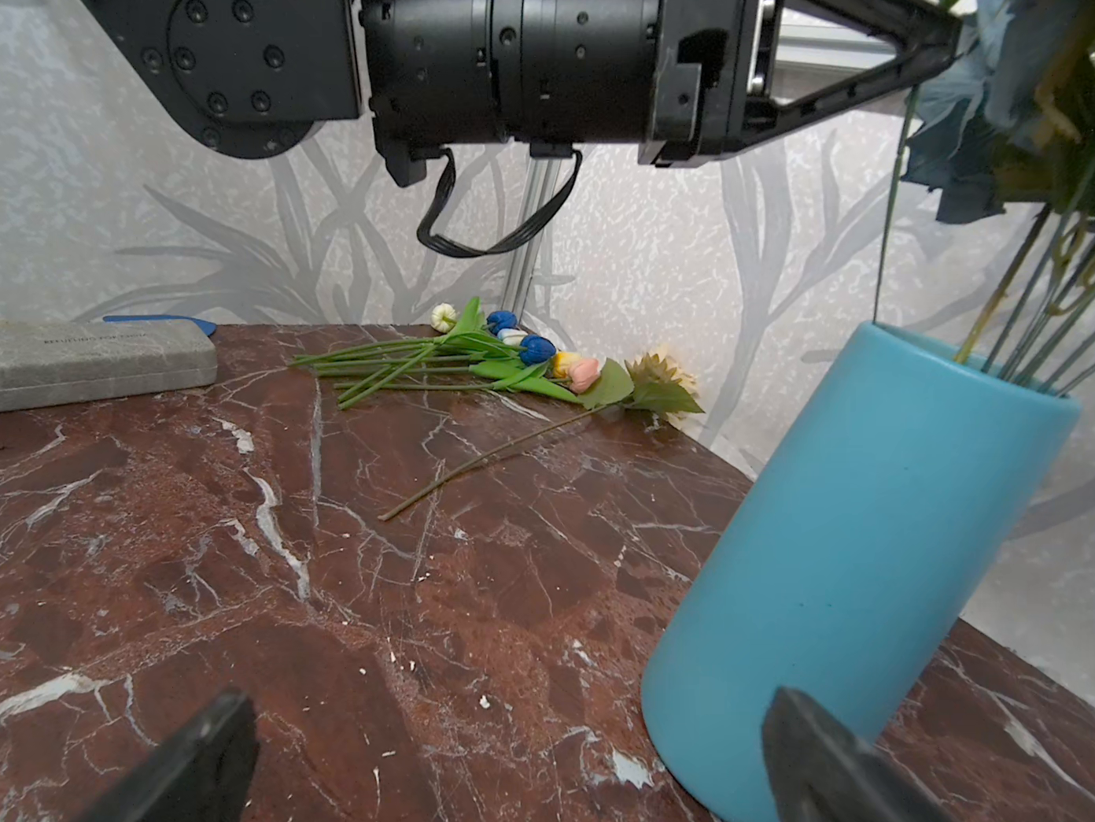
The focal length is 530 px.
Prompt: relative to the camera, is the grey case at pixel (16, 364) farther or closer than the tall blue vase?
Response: farther

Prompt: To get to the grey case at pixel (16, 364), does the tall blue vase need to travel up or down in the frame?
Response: up

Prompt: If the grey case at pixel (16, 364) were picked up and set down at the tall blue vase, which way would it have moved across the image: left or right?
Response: right

